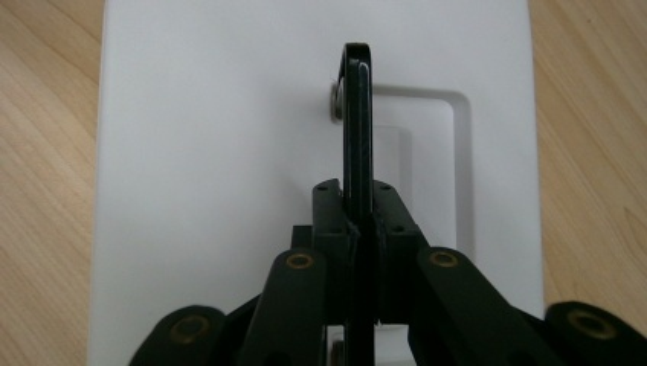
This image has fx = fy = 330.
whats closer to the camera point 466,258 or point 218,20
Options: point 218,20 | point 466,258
point 466,258
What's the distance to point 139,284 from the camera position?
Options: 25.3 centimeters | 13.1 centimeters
13.1 centimeters
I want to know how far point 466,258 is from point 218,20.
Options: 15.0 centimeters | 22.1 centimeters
15.0 centimeters
